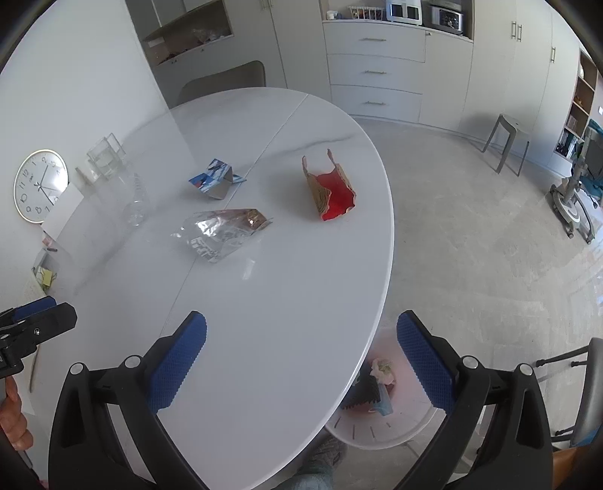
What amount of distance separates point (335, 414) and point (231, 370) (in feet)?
1.106

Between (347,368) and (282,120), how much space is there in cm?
49.9

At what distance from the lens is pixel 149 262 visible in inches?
12.06

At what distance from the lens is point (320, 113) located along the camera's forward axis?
0.470 m

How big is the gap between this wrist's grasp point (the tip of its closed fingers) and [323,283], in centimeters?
12.2

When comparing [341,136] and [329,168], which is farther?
[341,136]

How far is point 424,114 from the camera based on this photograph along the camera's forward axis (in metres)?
1.544

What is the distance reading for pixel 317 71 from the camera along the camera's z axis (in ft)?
5.018

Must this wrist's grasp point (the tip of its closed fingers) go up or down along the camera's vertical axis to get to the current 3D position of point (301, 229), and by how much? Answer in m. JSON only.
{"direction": "up", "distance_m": 0.061}

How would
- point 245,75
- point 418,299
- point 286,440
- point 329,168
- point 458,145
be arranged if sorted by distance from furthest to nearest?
point 458,145
point 418,299
point 245,75
point 329,168
point 286,440

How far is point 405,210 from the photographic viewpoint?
1.198 m

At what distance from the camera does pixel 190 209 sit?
35.2 centimetres

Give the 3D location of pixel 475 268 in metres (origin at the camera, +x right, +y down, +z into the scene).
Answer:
(0.898, 0.101, 0.945)

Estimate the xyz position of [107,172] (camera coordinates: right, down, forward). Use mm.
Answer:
(-609, -241, 514)

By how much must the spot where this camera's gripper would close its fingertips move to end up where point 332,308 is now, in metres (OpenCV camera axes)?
(0.031, 0.025, 0.103)

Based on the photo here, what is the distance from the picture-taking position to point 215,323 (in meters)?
0.241

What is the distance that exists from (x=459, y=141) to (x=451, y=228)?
1.072 meters

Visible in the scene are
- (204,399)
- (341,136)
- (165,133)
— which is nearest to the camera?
(204,399)

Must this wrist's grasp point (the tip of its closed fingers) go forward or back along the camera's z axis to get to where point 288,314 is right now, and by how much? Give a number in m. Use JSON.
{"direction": "forward", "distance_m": 0.107}

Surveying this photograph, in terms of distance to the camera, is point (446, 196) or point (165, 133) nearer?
point (165, 133)

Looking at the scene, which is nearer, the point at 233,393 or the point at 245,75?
the point at 233,393

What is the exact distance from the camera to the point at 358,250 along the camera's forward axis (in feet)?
0.867

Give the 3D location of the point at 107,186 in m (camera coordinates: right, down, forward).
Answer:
(-0.587, -0.189, 0.502)

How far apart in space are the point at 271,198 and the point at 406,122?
6.469 ft

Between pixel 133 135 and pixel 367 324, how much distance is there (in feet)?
3.591

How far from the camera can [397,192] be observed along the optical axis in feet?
4.194

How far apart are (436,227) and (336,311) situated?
1.141 meters
